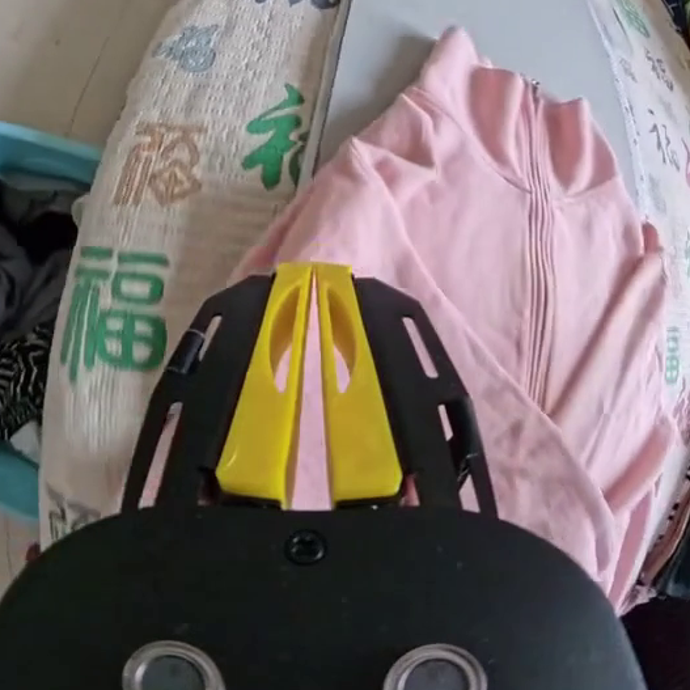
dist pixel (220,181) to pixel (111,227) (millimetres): 99
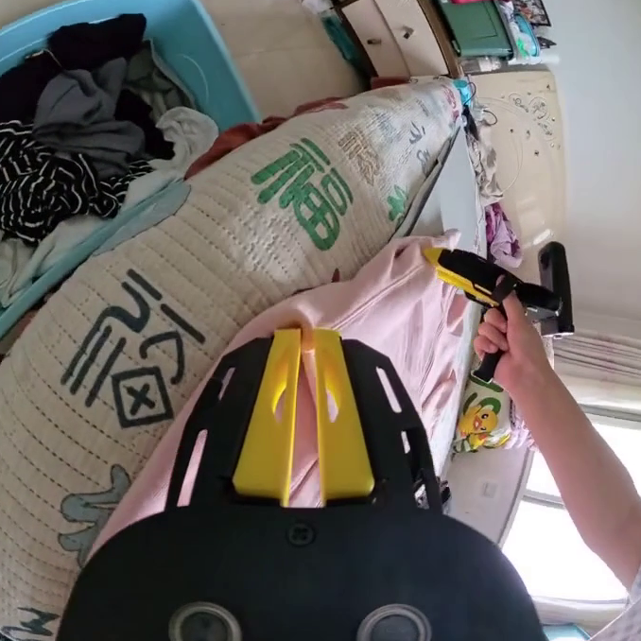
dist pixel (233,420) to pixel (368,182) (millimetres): 317
